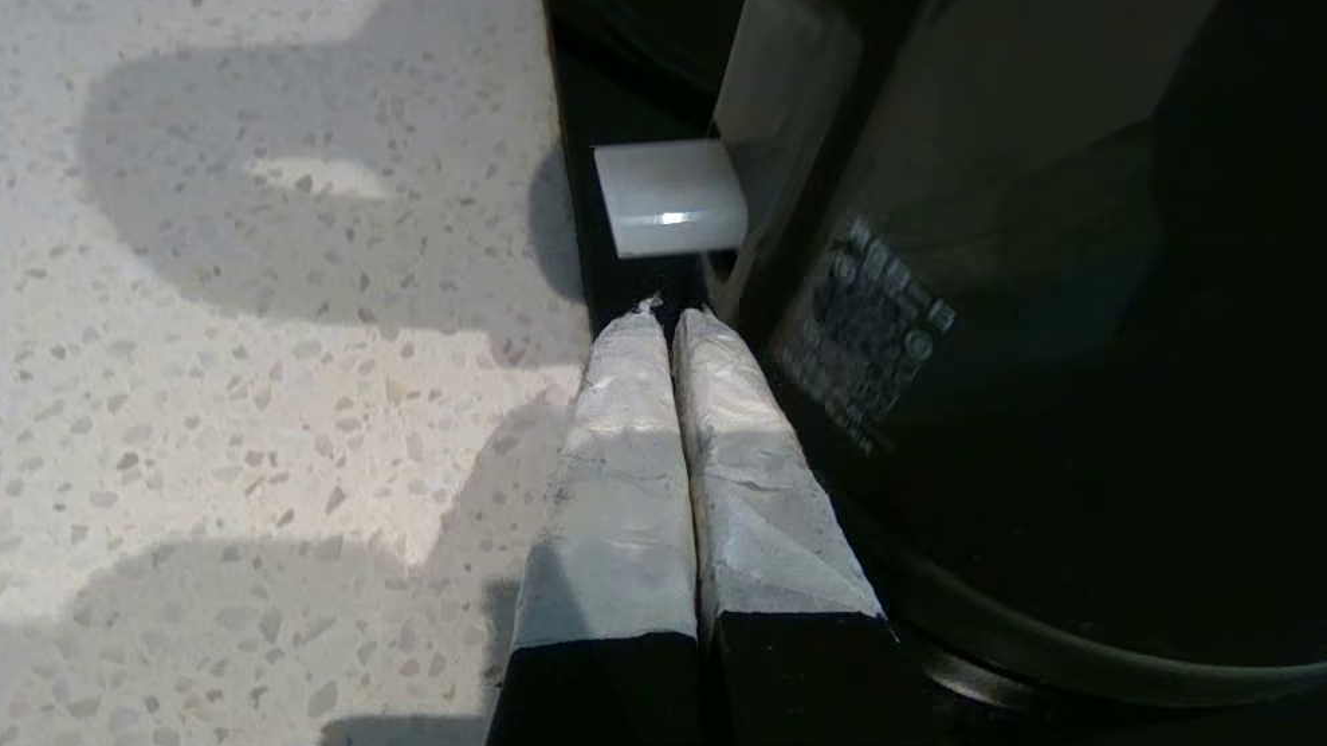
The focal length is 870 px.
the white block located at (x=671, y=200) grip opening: 2.0 cm
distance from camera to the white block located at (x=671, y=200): 12.1 cm
